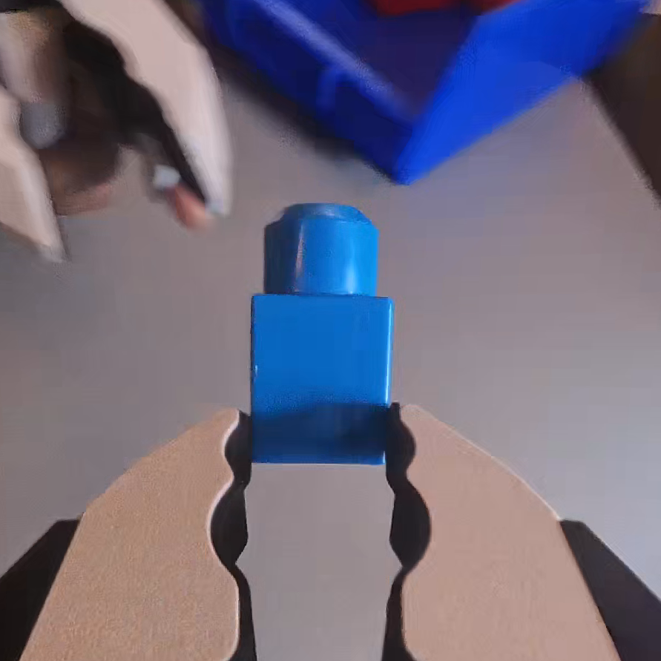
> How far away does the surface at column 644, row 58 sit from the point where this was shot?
Roughly 53.7 cm.
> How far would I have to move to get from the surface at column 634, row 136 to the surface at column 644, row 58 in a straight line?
Roughly 10.7 cm.
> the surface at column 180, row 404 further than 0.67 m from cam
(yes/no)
No.
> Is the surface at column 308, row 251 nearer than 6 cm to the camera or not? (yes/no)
No.
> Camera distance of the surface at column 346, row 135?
Roughly 38.7 cm.
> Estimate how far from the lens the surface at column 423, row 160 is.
Roughly 37.6 cm.
